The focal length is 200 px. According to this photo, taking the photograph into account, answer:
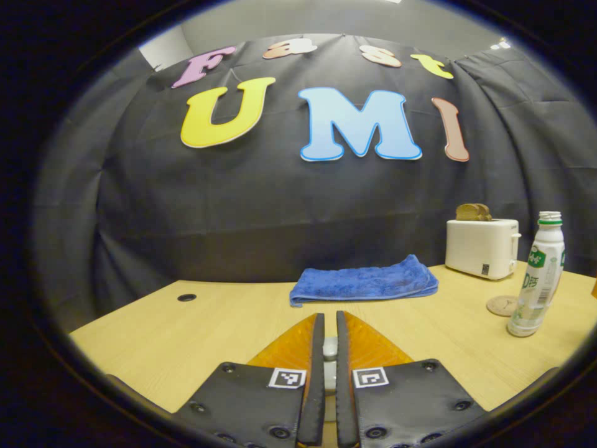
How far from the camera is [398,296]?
0.380m

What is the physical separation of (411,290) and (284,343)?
0.411 metres

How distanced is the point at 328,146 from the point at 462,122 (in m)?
0.626

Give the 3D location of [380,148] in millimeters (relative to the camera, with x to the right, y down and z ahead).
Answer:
(242, -265, 526)

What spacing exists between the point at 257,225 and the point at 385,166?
426mm

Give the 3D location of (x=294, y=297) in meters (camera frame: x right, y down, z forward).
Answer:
(-0.013, 0.189, 0.428)

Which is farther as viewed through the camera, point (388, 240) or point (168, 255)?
point (168, 255)

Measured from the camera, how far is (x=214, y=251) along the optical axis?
1.936 feet

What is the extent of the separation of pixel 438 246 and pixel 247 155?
691 mm

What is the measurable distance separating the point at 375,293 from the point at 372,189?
1.071 ft

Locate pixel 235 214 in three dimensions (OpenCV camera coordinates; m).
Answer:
(-0.189, -0.033, 0.572)

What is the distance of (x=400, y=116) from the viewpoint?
520 mm

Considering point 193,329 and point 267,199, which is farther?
point 267,199

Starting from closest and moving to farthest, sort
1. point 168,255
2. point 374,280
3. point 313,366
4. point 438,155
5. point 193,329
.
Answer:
point 313,366 → point 193,329 → point 374,280 → point 438,155 → point 168,255

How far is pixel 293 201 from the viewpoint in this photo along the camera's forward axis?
55.5cm

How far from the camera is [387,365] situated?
55 mm

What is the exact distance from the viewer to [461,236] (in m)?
0.430

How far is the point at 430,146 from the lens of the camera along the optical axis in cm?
51.8

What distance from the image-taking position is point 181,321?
12.96 inches

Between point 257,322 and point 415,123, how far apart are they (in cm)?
80.7

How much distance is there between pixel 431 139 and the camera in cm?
51.7

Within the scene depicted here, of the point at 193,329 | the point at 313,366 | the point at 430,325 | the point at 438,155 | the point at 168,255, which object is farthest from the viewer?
the point at 168,255
